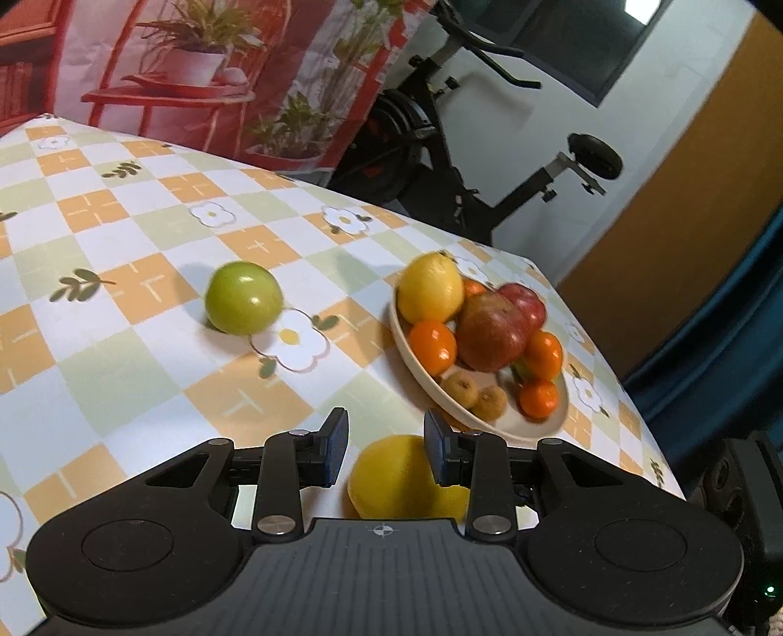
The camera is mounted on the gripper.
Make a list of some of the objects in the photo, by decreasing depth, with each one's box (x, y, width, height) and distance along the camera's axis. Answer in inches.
black exercise bike: [328, 0, 295, 245]; 47.7 in
orange fruit: [463, 278, 24, 22]; 13.3 in
red apple: [498, 283, 49, 48]; 12.6 in
orange fruit: [518, 379, 40, 41]; 11.3 in
orange fruit: [523, 330, 40, 51]; 11.0 in
white fruit bowl: [388, 290, 180, 158]; 11.0 in
yellow fruit: [397, 252, 67, 72]; 10.8 in
red apple: [455, 292, 77, 81]; 10.6 in
orange fruit: [408, 320, 49, 56]; 10.2 in
small brown fruit: [471, 386, 37, 36]; 10.0 in
small brown fruit: [441, 371, 38, 38]; 9.9 in
green fruit: [205, 262, 78, 74]; 7.7 in
yellow fruit: [347, 435, 122, 87]; 5.6 in

